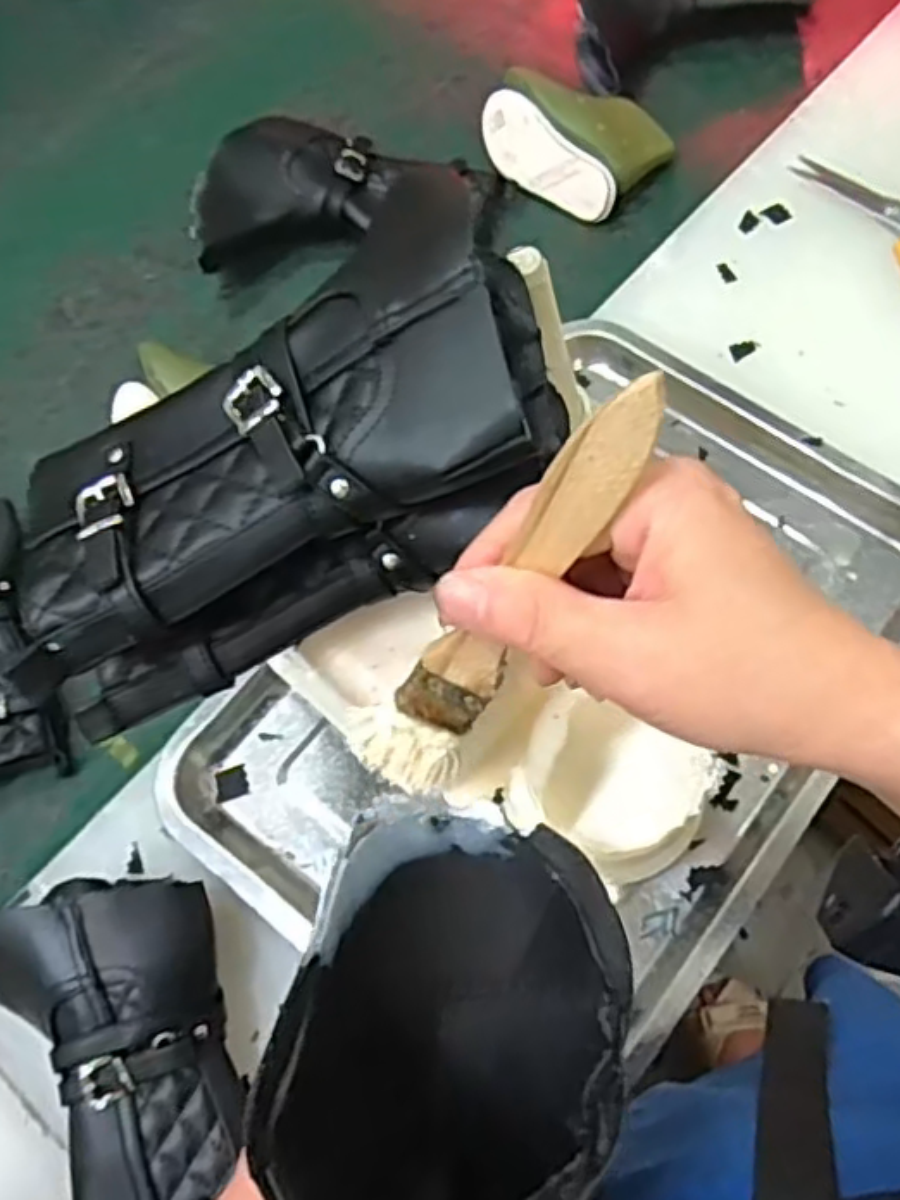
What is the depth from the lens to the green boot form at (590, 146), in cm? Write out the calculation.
Edge pixels: (488, 95), (643, 180)
Physical size across the view ≈ 13.3 cm
Apparent size = √((643 - 488)² + (180 - 95)²) = 177 px
Focal length ≈ 980 px
Depth = focal length · physical size / apparent size = 980 · 13.3 / 177 = 73.6 cm
